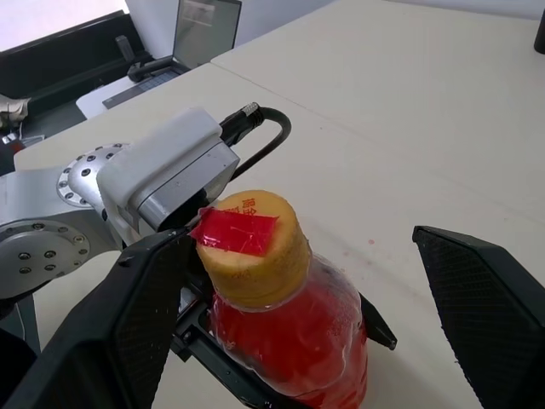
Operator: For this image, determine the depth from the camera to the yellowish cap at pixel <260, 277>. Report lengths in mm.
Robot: roughly 90 mm
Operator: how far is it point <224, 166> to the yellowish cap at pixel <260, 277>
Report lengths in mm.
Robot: roughly 51 mm
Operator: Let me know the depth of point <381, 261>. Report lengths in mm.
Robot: roughly 280 mm
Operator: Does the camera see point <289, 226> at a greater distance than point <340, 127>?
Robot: no
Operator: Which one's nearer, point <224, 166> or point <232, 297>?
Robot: point <232, 297>
